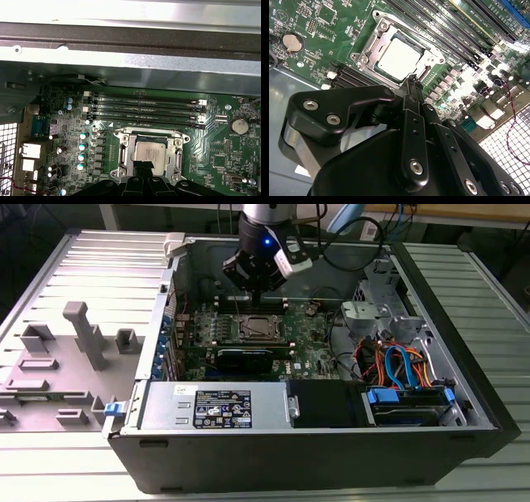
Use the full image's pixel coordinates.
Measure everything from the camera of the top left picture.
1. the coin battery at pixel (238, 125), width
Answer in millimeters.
approximately 22 mm
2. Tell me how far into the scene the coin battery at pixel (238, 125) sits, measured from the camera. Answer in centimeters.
approximately 20.6 cm
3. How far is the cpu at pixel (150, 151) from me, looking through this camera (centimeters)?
approximately 20.9 cm
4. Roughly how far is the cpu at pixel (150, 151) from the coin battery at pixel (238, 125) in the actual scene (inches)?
approximately 4.7 in
